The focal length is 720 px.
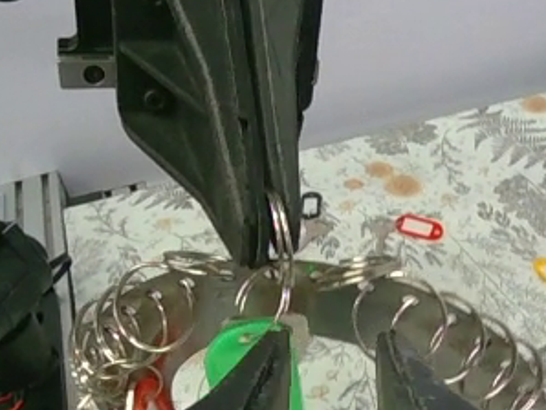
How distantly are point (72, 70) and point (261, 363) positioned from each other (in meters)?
0.13

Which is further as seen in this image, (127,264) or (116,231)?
(116,231)

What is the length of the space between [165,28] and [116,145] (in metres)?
0.69

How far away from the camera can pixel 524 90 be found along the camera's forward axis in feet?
3.22

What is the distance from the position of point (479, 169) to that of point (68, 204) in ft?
1.57

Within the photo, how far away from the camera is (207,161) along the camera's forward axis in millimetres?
184

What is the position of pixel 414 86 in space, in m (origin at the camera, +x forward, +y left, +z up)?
(0.931, -0.185, 0.152)

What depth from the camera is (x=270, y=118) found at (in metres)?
0.17

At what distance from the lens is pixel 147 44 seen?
203 millimetres

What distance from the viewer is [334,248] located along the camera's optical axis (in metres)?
0.71

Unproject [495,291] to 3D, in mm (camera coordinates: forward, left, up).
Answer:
(639, -204, -80)

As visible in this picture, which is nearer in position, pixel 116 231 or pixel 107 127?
pixel 116 231

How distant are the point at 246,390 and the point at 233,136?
0.07 metres

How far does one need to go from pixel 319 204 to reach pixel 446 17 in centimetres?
30.5

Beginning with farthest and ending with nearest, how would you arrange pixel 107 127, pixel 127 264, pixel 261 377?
pixel 107 127
pixel 127 264
pixel 261 377

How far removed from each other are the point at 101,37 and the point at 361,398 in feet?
1.37

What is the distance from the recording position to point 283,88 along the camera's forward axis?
0.560ft

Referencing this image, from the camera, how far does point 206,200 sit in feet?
0.61

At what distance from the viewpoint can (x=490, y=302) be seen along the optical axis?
62.9 cm

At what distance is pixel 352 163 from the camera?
0.82 m

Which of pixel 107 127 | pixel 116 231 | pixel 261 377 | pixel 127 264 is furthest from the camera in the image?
pixel 107 127

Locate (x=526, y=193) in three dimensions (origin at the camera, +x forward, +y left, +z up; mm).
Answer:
(748, -271, 13)
